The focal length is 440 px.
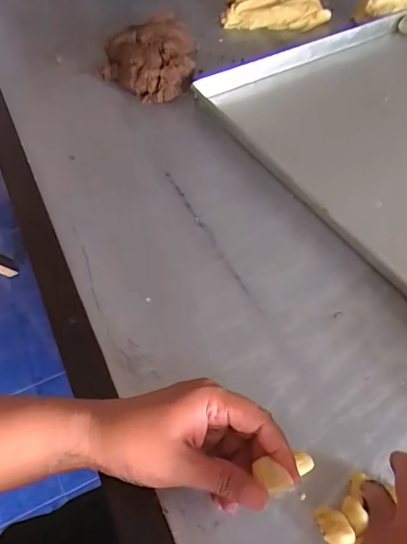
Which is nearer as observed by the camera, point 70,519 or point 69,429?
point 69,429

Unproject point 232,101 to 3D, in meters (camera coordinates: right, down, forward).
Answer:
(0.047, -0.274, 0.722)

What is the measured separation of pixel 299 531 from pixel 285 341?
159 millimetres

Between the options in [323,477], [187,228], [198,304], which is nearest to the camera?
[323,477]

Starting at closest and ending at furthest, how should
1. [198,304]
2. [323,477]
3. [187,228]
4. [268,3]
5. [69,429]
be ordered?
[69,429]
[323,477]
[198,304]
[187,228]
[268,3]

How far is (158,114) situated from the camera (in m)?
0.663

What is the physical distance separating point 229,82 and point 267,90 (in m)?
0.084

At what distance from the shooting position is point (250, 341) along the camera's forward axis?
0.413 meters

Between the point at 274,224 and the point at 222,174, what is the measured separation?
0.116 meters

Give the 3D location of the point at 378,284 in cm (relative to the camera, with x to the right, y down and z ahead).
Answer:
(18.2, 1.3, 45.0)

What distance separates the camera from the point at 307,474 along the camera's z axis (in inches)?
13.22

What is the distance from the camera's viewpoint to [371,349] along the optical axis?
1.309 ft

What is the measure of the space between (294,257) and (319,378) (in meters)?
0.144

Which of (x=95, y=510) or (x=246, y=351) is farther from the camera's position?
(x=95, y=510)

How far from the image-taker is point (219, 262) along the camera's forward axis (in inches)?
18.83

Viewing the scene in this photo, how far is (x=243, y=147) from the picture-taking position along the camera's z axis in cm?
60.2

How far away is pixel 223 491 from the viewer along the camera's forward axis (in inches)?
11.51

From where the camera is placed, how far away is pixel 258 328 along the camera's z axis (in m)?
0.422

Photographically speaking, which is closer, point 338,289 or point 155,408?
point 155,408

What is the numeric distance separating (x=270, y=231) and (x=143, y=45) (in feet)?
1.280

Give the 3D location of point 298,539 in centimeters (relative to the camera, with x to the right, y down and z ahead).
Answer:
(6.9, 19.4, 30.9)

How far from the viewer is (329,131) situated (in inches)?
33.70

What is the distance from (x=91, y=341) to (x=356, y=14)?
748 millimetres
